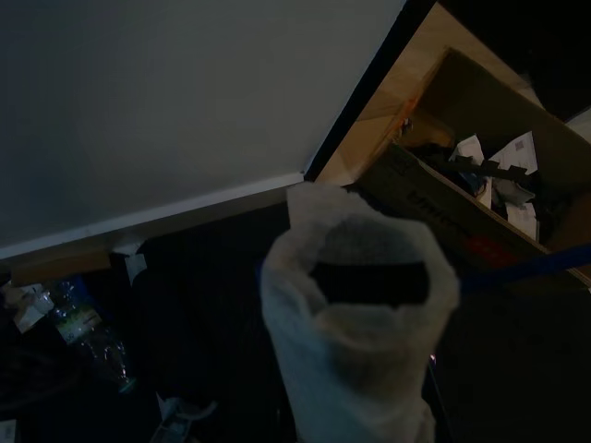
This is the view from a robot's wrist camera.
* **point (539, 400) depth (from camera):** 68.1 cm
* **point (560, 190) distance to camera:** 79.4 cm
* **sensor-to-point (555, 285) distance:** 65.4 cm
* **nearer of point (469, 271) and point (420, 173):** point (420, 173)
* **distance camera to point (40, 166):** 35.7 cm
